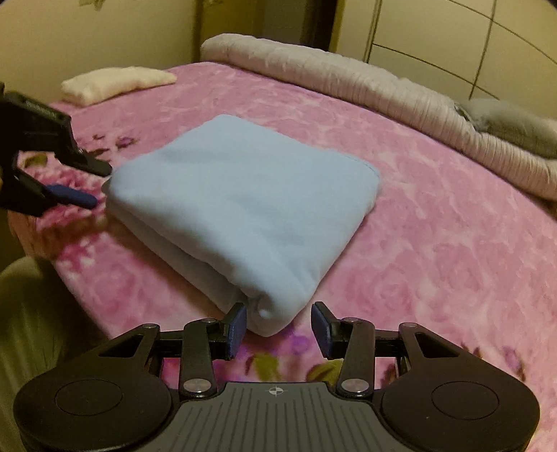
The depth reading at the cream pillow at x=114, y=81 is 0.575 meters.
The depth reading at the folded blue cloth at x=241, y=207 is 0.218 meters.
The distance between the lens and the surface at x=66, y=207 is 0.253 meters.
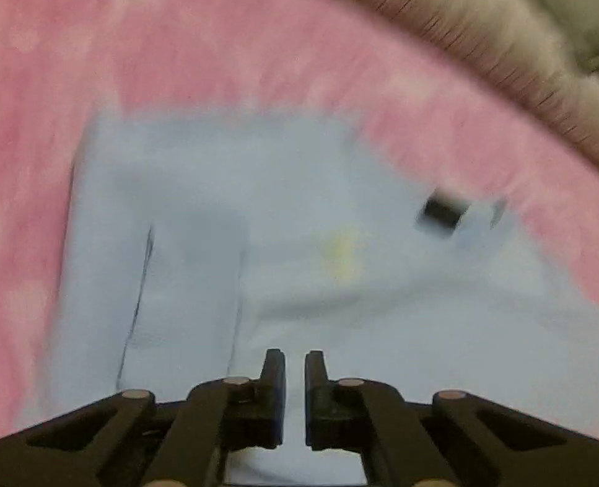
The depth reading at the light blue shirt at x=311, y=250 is 0.290 meters.
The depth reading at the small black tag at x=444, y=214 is 0.375 meters.
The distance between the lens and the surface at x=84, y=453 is 0.065 meters.
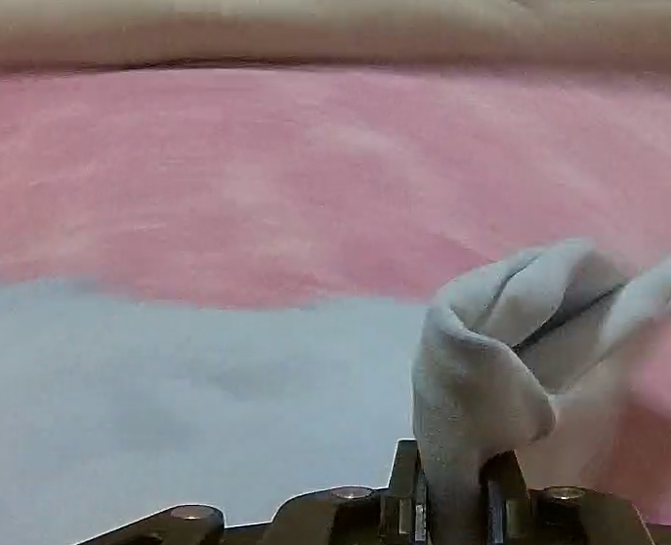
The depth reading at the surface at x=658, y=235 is 0.493 meters.
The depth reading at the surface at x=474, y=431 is 0.111 meters.
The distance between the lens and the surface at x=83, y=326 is 0.370 meters.
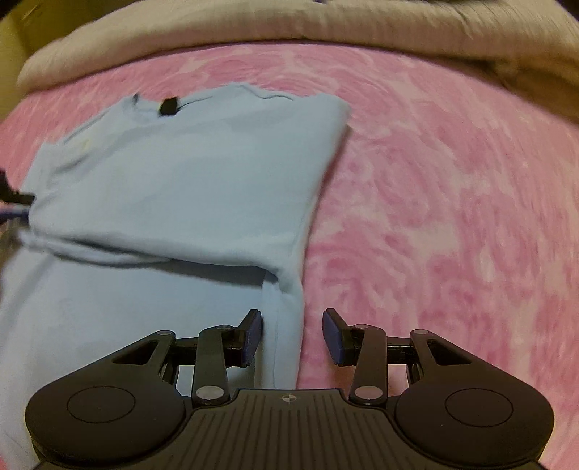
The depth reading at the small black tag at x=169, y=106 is 0.301 meters.
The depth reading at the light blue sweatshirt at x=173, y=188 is 0.233 meters.
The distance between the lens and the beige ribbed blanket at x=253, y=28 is 0.393 meters.
